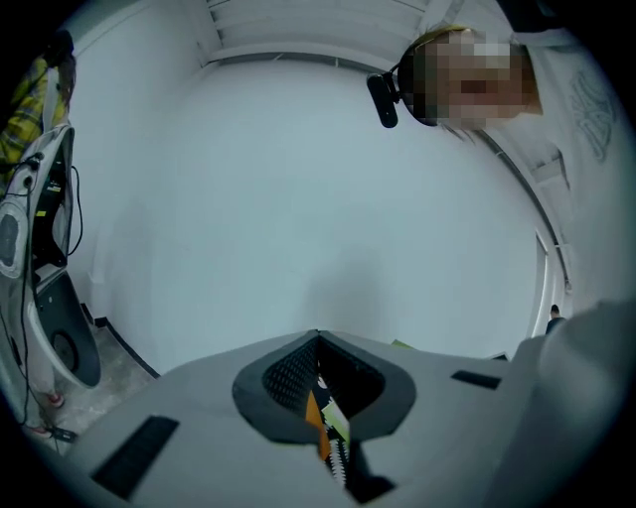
(1) Which has the larger distance to the camera, the point at (210, 255) or the point at (282, 118)?
Options: the point at (282, 118) | the point at (210, 255)
Solution: the point at (282, 118)
(2) How far into the scene is the point at (440, 252), counting from the camera?
Options: 618 millimetres | 294 millimetres
Solution: 618 millimetres
(3) How far apart are the point at (376, 247) and the point at (210, 255) in real space, point to point?
Options: 6816 millimetres | 3199 millimetres | 1502 millimetres | 705 millimetres
Solution: 705 millimetres
(4) What is the distance between the point at (277, 193) and the point at (282, 118), measured point to point?
Options: 815 millimetres | 503 millimetres
Solution: 503 millimetres
(5) Depth to the point at (277, 193), please.
Options: 422 millimetres | 603 millimetres | 860 millimetres
Solution: 603 millimetres
(6) Work out how far the point at (365, 331) is from the point at (440, 252).
Options: 283 millimetres | 150 millimetres | 532 millimetres
Solution: 532 millimetres
(7) Please report the distance between the lens and the point at (365, 331).
Options: 1603 millimetres | 950 millimetres | 563 millimetres | 334 millimetres
Solution: 563 millimetres
